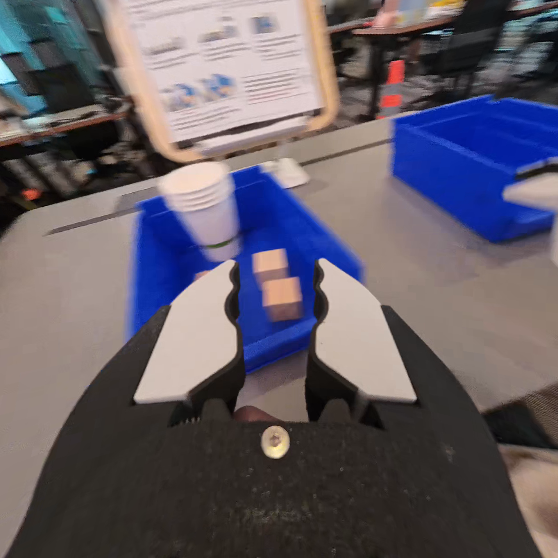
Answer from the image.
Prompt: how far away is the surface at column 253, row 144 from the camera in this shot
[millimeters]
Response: 433 millimeters, roughly.

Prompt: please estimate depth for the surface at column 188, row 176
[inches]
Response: 12.6 inches or so.

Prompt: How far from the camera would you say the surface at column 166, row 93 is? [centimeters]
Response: I'd say 38.9 centimeters.

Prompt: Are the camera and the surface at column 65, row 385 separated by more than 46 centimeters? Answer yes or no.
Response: no

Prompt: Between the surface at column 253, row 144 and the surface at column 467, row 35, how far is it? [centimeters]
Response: Roughly 296.9 centimeters.

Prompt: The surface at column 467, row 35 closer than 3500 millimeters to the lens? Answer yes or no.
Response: yes

